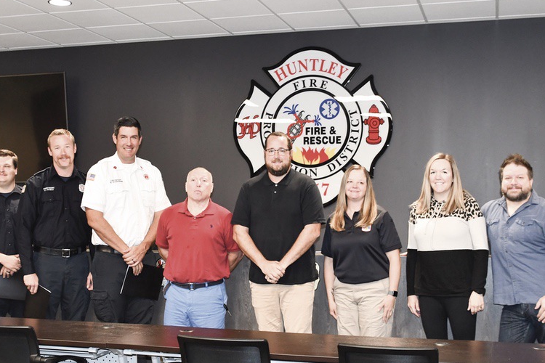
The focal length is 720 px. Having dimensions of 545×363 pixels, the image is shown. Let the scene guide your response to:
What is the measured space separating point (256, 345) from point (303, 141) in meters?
4.45

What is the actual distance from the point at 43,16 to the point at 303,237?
3544 millimetres

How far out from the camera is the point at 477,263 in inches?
164

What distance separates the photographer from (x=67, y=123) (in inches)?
308

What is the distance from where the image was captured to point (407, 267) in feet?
14.3

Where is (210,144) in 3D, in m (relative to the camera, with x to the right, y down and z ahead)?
(-0.65, -0.39, 7.53)

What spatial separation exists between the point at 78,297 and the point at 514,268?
2.89m

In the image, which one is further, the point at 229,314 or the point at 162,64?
the point at 162,64

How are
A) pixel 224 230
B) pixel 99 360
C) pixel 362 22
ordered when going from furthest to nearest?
pixel 362 22 → pixel 224 230 → pixel 99 360

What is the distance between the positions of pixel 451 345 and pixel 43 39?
576 cm

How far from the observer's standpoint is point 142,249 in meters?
4.98

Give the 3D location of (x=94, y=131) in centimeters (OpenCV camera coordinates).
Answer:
(-194, -54, 787)

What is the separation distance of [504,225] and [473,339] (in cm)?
70

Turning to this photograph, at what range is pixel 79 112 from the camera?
7.90 meters

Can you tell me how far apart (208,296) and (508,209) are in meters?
1.88

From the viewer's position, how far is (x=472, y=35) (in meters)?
6.72

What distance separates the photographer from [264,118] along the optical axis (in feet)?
24.1

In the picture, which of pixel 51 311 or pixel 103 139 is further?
pixel 103 139

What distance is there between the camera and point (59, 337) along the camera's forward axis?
11.4 ft

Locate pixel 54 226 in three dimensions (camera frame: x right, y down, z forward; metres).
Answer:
(-1.51, 0.31, 4.99)

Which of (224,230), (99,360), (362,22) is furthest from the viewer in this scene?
(362,22)

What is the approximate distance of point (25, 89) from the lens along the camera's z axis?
791cm

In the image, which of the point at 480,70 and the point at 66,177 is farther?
the point at 480,70
